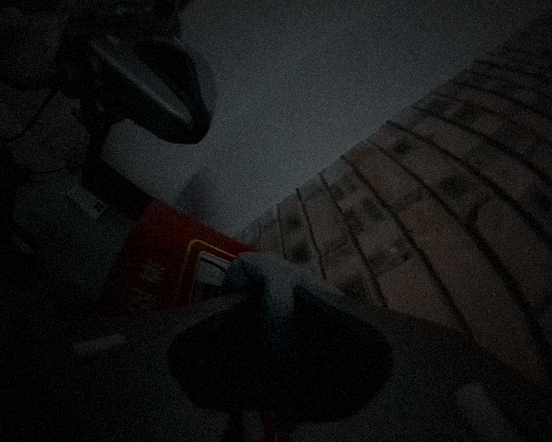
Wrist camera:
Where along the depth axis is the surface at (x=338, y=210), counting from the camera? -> About 0.263 m
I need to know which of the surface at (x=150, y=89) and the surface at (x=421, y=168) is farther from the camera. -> The surface at (x=421, y=168)
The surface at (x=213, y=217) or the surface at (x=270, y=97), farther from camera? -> The surface at (x=213, y=217)
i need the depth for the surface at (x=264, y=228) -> About 0.388 m
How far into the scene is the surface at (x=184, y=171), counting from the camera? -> About 0.510 m
